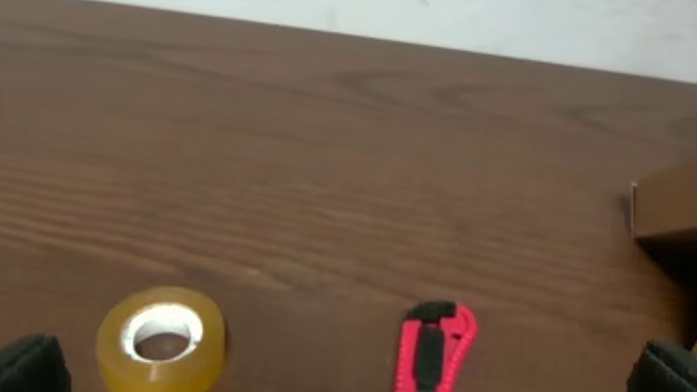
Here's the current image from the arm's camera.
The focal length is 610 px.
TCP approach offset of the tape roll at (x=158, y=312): 0.155 metres.
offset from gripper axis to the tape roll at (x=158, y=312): Left: 0.087 metres and down: 0.120 metres.
